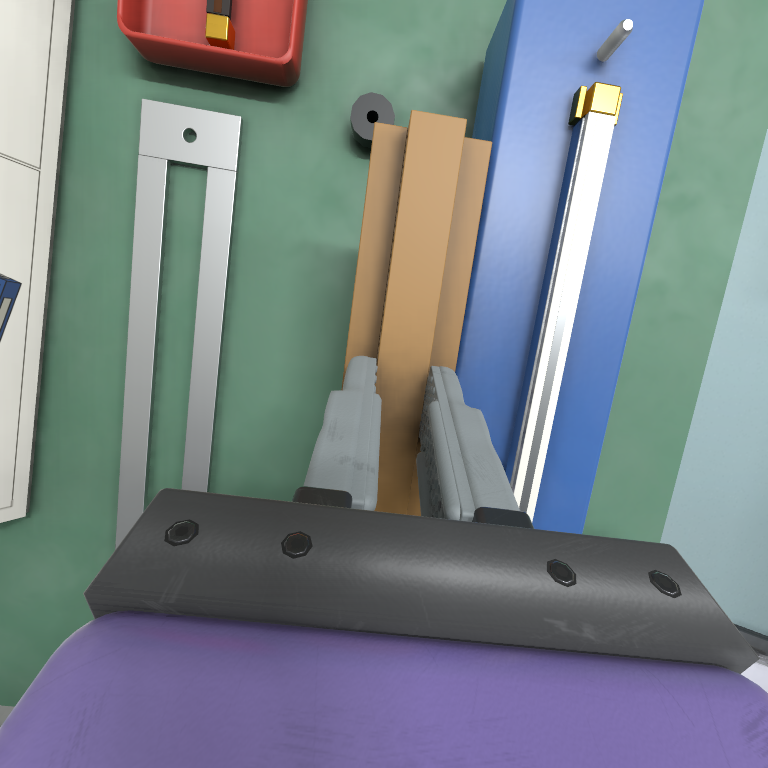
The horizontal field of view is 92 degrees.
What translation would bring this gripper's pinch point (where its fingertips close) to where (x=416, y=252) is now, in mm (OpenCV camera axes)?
(6, -53, -12)

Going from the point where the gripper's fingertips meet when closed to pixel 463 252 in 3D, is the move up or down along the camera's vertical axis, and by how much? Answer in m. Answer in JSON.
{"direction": "up", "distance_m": 0.058}

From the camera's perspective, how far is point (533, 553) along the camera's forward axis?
0.206ft

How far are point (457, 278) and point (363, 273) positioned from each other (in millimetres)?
40

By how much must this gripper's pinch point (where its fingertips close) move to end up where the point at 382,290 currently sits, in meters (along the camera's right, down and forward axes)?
(-0.007, -0.042, 0.001)

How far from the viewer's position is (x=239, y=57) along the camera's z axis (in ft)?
0.630

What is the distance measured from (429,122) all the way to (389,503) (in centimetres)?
14.8

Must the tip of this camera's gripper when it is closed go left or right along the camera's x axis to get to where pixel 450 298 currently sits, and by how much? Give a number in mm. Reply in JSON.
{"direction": "right", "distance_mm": 22}

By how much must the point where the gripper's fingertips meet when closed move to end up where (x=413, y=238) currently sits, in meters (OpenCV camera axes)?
(0.005, -0.059, -0.013)

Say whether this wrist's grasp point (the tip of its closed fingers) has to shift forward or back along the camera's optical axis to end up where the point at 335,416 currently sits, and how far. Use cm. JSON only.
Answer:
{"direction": "back", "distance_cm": 4.7}

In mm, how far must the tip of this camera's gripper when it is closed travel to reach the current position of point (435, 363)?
21

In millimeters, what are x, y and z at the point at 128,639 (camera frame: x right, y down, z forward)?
(-30, 30, 44)

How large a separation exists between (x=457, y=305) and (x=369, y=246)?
0.145ft

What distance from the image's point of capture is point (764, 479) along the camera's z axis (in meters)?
1.153

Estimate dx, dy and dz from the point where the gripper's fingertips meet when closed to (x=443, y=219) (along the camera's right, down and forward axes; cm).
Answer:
(1.7, -6.6, -1.3)

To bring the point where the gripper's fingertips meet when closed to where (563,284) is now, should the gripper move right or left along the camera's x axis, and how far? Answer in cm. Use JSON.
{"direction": "right", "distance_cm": 7.4}

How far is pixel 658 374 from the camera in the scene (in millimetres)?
245

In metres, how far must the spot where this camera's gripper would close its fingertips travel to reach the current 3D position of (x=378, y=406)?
0.038

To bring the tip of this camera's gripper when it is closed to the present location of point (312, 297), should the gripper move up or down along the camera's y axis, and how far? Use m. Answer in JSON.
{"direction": "up", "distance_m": 0.057}

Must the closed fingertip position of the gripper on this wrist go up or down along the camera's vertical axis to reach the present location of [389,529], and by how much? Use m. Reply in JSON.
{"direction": "down", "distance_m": 0.022}
